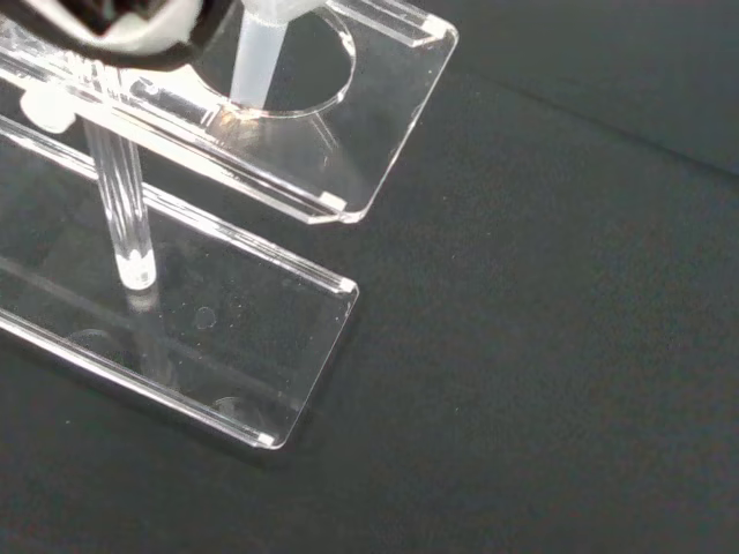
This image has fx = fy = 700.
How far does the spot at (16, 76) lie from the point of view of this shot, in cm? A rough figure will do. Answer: 18 cm
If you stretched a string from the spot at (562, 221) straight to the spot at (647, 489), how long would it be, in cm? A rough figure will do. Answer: 16 cm
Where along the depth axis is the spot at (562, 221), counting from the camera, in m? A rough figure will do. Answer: 0.42 m
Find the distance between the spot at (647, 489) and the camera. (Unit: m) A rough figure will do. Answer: 0.35 m
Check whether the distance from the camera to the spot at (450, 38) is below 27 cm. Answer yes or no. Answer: yes
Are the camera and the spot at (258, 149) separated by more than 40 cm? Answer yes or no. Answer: no
